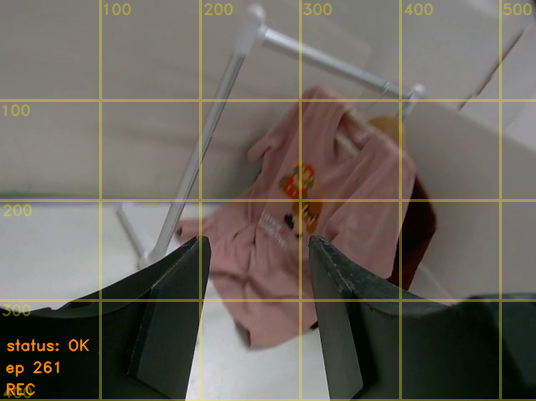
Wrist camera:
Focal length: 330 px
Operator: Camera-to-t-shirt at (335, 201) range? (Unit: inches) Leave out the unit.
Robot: 29.2
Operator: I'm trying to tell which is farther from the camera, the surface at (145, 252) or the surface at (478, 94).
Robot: surface at (478, 94)
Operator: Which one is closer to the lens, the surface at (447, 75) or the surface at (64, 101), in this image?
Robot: surface at (64, 101)
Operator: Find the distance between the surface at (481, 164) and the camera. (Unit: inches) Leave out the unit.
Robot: 30.3
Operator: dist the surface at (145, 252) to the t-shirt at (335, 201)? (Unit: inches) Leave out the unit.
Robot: 16.5
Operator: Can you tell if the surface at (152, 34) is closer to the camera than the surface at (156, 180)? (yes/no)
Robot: Yes
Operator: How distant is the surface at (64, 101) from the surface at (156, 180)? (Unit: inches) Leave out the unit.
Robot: 11.0
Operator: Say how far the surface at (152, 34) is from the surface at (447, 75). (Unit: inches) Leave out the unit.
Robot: 45.0
